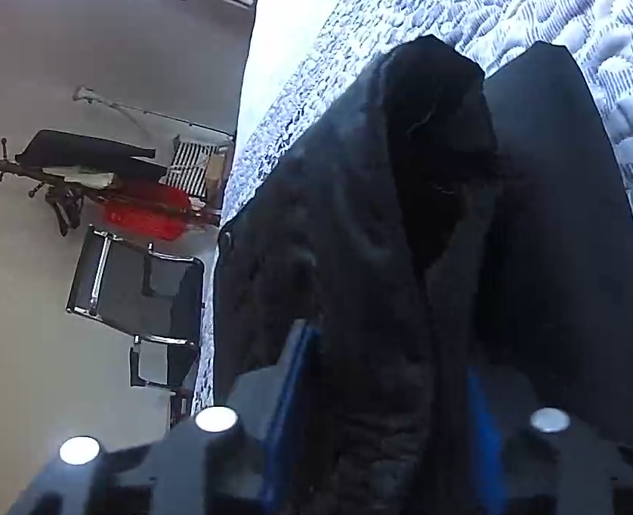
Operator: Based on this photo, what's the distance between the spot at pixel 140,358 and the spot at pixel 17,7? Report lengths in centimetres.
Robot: 204.7 centimetres
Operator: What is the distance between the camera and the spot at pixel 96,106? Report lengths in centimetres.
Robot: 249.2 centimetres
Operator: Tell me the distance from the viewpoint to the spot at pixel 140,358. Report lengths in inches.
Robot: 77.6 inches
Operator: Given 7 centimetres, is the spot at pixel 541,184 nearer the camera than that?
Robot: no
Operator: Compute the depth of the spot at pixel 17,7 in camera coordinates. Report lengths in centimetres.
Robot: 197.0 centimetres
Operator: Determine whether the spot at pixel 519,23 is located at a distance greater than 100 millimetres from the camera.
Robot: yes
